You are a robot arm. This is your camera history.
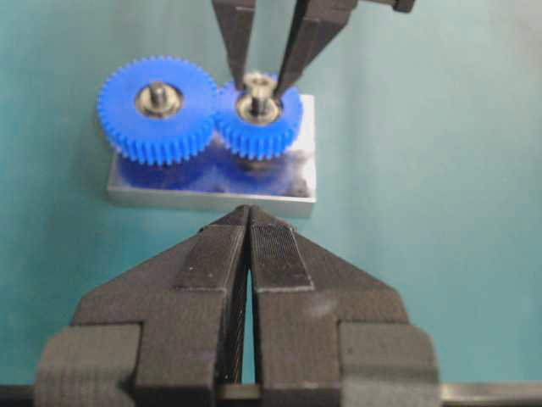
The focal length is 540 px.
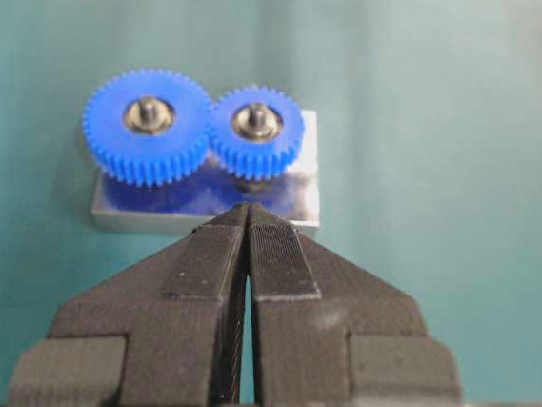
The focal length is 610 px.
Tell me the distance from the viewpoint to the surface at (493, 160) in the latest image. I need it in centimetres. roughly 46 centimetres
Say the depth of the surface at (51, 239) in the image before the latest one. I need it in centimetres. roughly 38 centimetres
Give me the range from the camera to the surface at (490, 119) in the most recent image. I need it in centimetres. roughly 48 centimetres
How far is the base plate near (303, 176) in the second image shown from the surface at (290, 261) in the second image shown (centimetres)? roughly 30 centimetres
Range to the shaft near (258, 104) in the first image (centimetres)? roughly 36 centimetres
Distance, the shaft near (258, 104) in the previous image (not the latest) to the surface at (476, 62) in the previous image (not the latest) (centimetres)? roughly 25 centimetres
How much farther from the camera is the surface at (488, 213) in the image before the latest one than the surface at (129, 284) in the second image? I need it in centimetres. 29 centimetres
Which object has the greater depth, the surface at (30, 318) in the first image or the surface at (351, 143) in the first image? the surface at (351, 143) in the first image
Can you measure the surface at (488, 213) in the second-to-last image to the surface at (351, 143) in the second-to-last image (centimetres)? roughly 12 centimetres
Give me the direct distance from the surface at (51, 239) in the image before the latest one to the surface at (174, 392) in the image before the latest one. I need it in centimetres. roughly 32 centimetres
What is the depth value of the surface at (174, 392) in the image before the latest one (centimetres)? roughly 9 centimetres
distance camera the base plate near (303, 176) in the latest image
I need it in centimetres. roughly 42 centimetres
